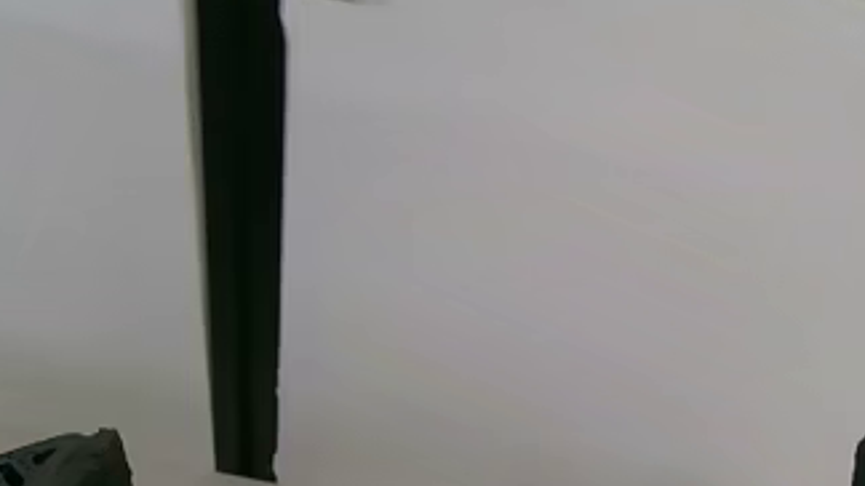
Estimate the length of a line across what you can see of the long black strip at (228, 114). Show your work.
Actual size: about 3.9 cm
Endpoints: (198, 114), (284, 114)
Apparent size = 284 - 198 = 86 px
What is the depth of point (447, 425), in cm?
62.0
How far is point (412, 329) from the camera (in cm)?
56.4
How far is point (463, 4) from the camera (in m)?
0.422
